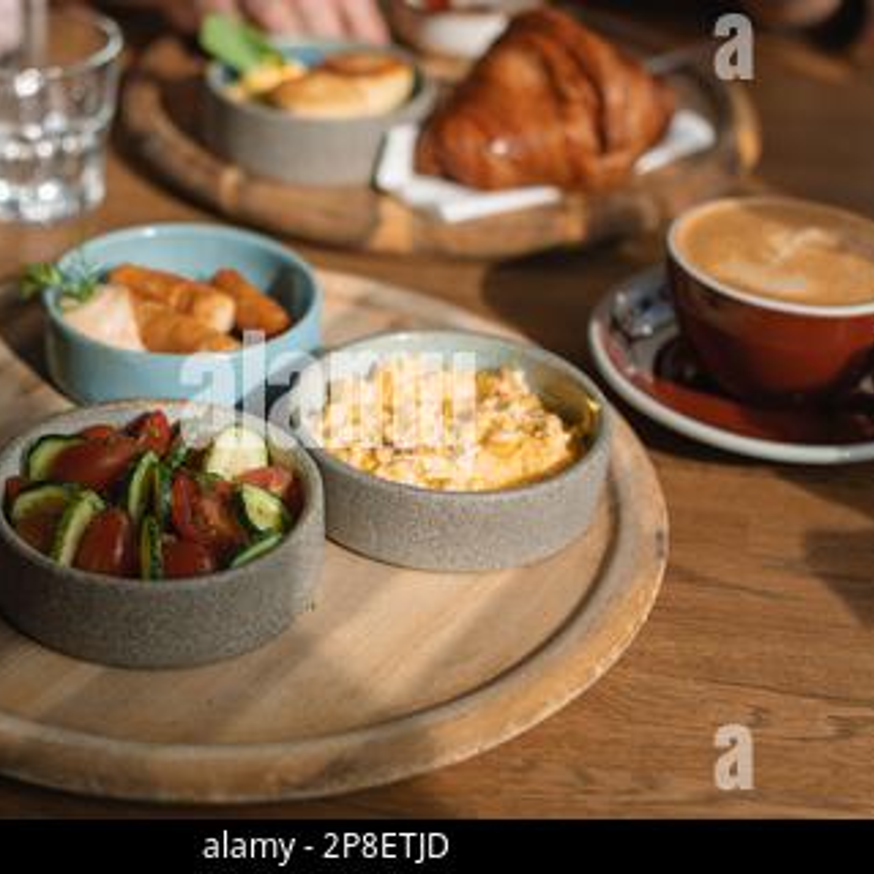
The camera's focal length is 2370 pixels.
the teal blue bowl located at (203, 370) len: 4.4 inches
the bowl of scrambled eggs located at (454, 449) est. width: 4.6 inches
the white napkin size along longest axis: 6.4 inches
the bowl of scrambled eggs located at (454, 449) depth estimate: 34.5 inches
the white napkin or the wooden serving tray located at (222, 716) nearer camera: the wooden serving tray
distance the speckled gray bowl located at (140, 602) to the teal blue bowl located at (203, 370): 6.3 inches
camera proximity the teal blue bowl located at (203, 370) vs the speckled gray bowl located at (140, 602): the speckled gray bowl
